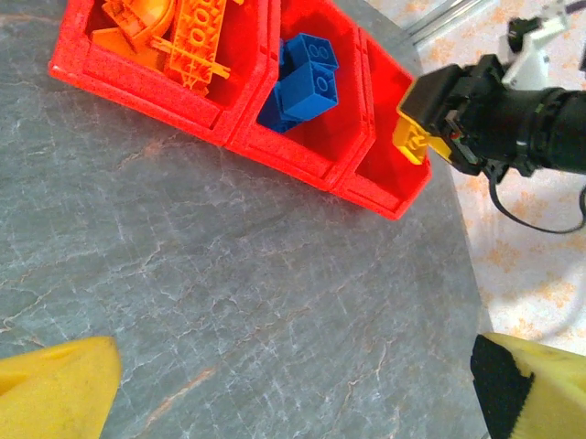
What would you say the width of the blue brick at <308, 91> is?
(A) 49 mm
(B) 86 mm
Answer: (A) 49 mm
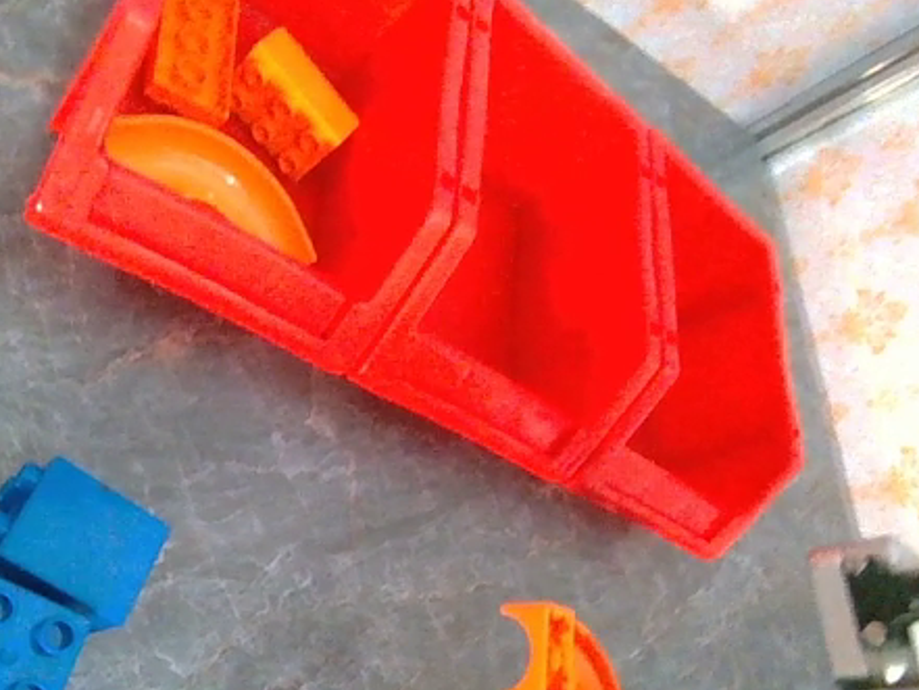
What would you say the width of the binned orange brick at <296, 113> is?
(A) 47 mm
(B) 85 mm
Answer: (A) 47 mm
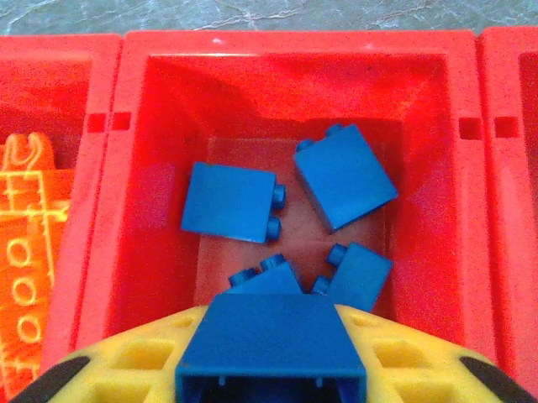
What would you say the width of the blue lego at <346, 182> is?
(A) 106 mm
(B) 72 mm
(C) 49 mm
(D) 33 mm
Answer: (D) 33 mm
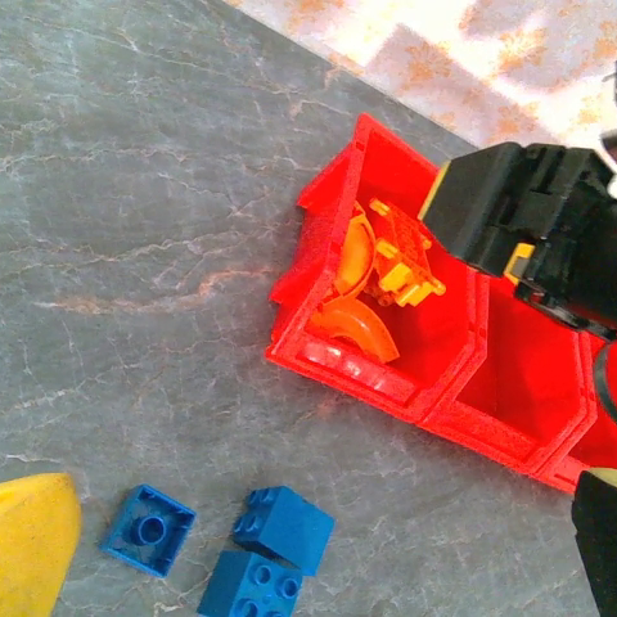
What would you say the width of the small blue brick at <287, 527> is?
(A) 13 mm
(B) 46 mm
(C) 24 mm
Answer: (B) 46 mm
